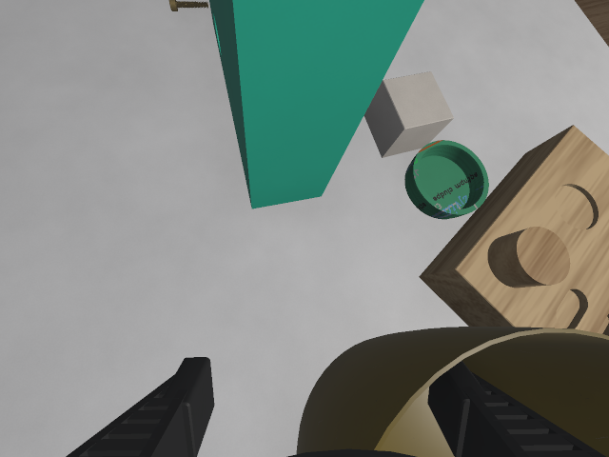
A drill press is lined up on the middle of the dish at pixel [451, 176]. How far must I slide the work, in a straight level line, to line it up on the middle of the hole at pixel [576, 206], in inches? 3.1 inches
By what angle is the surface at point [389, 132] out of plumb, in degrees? 0 degrees
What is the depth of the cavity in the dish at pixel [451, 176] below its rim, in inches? 0.6 inches
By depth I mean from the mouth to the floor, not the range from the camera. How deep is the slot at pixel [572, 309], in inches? 0.2 inches
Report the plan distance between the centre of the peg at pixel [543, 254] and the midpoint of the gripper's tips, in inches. 5.7 inches
